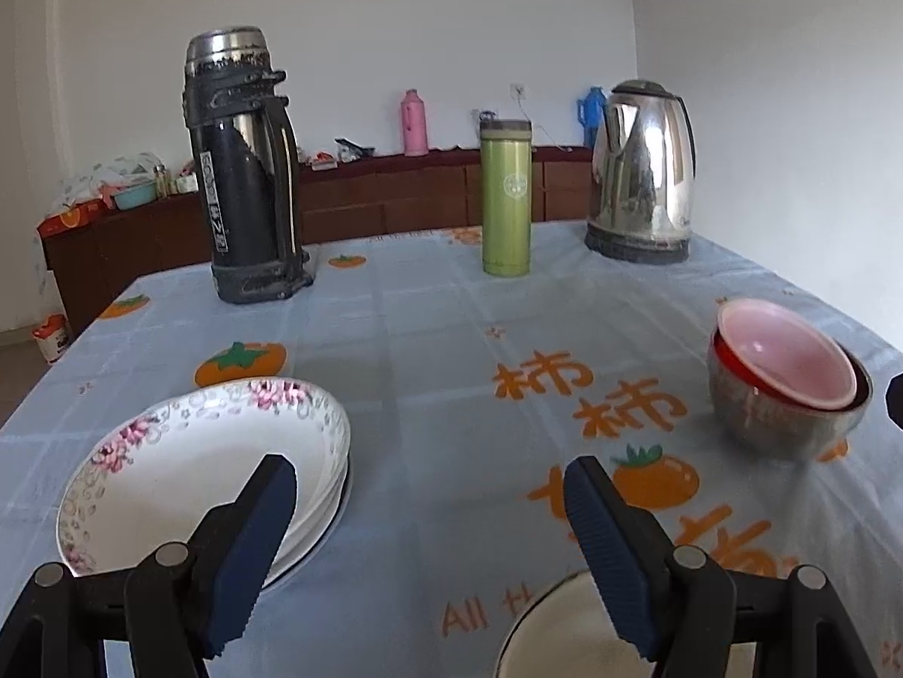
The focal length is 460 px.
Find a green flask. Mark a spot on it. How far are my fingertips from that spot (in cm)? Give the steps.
Where the fingertips would meet: at (426, 461), depth ~ 13.1 cm
Green flask: at (507, 200), depth ~ 50.3 cm
Forward = object depth - fingertip depth = 50.3 - 13.1 = 37.2 cm
Right of the fingertips ~ 9.2 cm
Down from the fingertips ~ -19.5 cm
Straight-line distance = sqrt(forward**2 + right**2 + down**2) = sqrt(37.2**2 + 9.2**2 + (-19.5)**2) = 43.0 cm
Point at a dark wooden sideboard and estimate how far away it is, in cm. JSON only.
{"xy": [393, 200], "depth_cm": 216.0}
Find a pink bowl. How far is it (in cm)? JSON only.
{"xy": [786, 353], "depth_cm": 26.7}
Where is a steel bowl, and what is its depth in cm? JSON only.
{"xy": [775, 425], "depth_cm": 20.4}
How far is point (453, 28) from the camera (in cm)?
209.9
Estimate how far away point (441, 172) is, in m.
2.130
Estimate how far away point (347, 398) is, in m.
0.342
